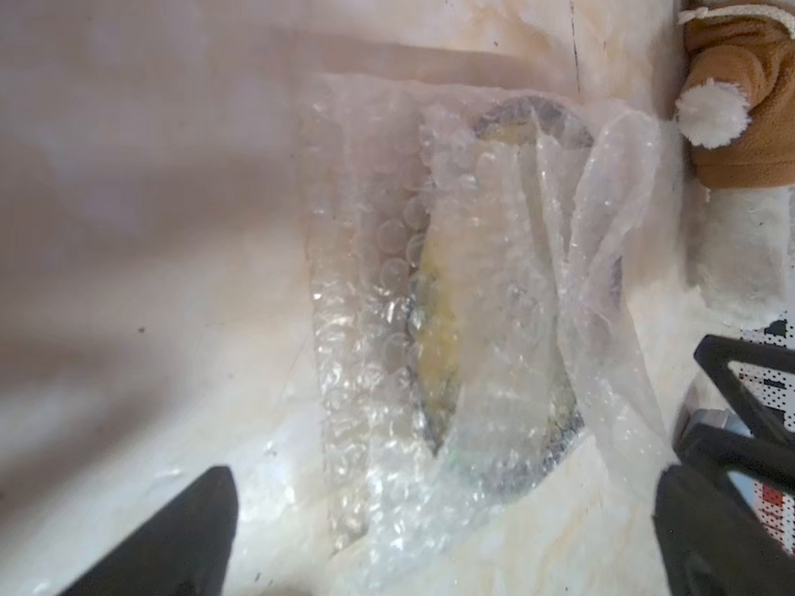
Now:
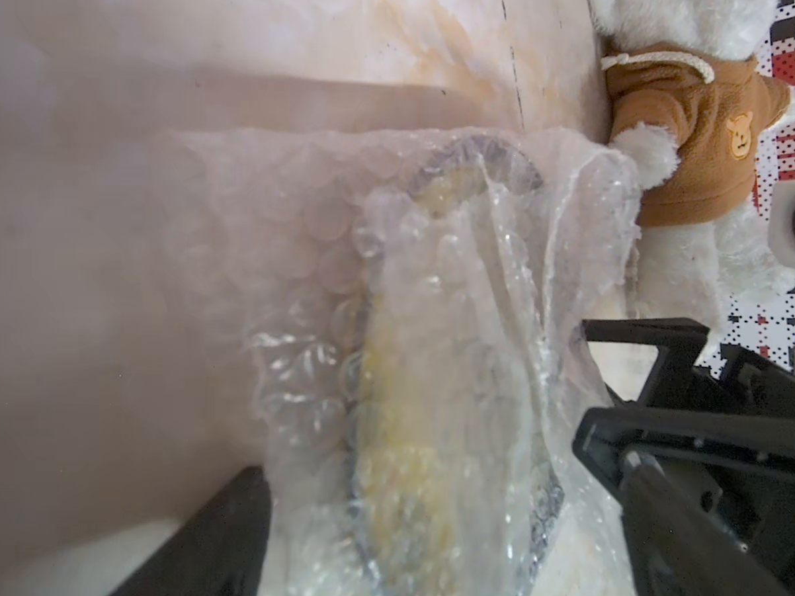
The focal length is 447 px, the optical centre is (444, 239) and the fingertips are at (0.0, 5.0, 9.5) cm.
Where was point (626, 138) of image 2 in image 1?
[694, 95]
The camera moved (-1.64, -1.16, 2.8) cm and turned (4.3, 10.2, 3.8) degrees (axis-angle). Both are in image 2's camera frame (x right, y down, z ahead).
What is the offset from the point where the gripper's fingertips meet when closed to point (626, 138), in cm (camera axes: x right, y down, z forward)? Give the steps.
Match in image 1: (694, 95)
Lens distortion: small
With the camera's turn undone = (694, 95) rotated by (-4.3, -10.2, -3.8) degrees = (586, 128)
Disparity in x = 586 − 626 = -40 px
Pixels from centre = 586 − 444 = 142 px
Depth = (focal length × move right − pixels from centre × move ahead) ÷ disparity = (447 × (-1.64) − 142 × 2.8) ÷ (-40) = (-733.08 − 397.6) ÷ (-40) = -1130.68 ÷ (-40) = 28.3 cm
Right of the camera ≈ 11.5 cm
Down from the camera ≈ -6.0 cm
From the fingertips = (right, down, depth) − fingertips = (11.5, -6.0, 28.3) − (0.0, 5.0, 9.5) = (11.5, -11.0, 18.8) cm
Between the fingers? no
